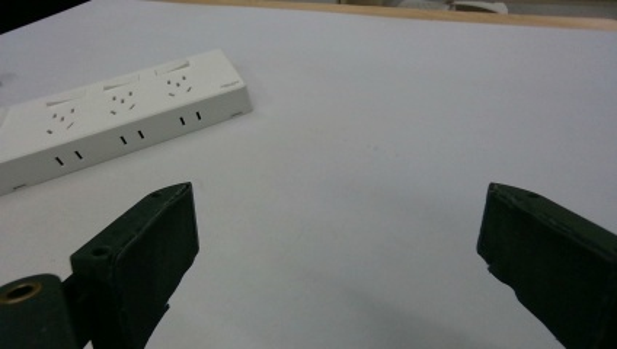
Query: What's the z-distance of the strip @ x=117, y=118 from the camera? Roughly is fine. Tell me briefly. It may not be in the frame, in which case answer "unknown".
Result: Approximately 0.23 meters.
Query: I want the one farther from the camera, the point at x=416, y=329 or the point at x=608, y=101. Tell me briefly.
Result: The point at x=608, y=101 is the more distant one.
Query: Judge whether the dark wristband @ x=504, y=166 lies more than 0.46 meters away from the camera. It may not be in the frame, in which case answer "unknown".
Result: unknown
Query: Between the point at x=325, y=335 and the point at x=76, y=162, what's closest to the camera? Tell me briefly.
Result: The point at x=325, y=335, it seems.
